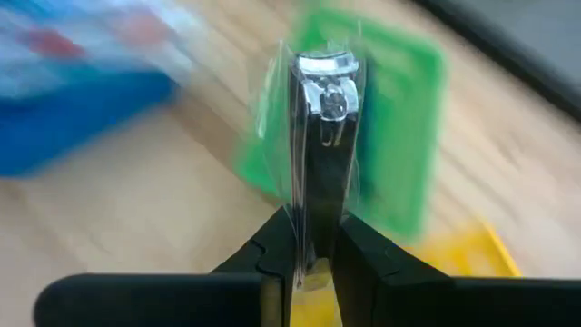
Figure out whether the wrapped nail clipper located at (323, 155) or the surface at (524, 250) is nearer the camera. the wrapped nail clipper located at (323, 155)
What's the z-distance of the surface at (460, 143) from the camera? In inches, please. 10.7 in
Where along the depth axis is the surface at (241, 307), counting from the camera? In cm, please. 3.5 cm
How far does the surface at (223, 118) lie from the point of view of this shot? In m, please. 0.249 m
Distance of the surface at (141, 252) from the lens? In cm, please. 20.1 cm
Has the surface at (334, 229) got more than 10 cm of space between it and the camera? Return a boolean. false
